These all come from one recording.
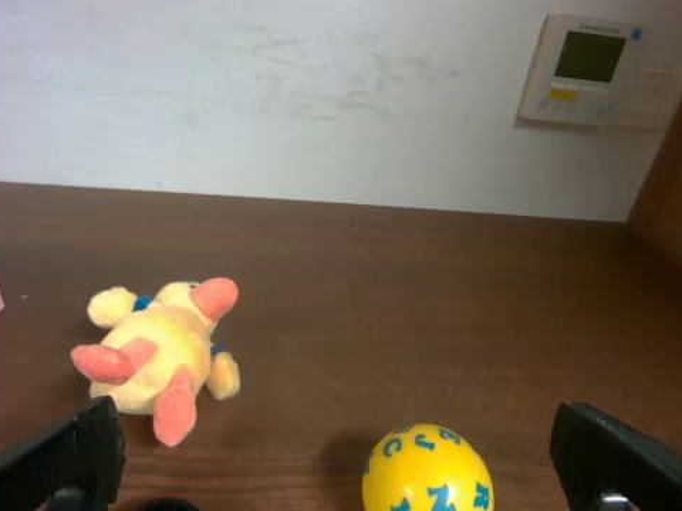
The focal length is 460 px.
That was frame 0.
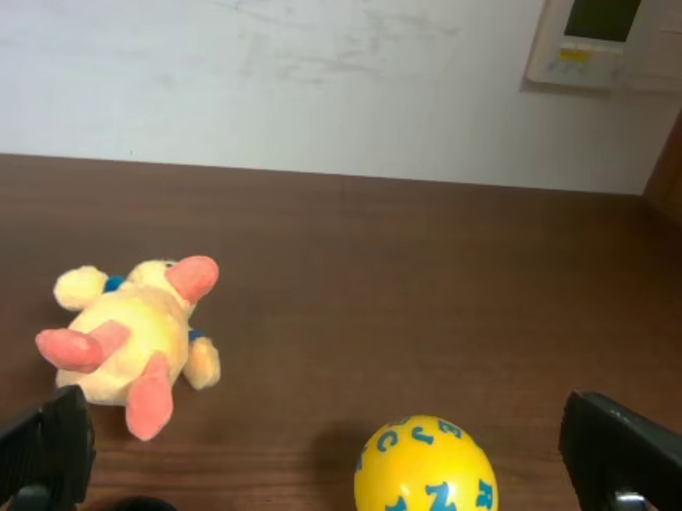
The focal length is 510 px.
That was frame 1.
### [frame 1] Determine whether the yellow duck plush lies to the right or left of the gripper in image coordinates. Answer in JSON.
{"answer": "left"}

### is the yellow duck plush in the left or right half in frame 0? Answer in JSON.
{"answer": "left"}

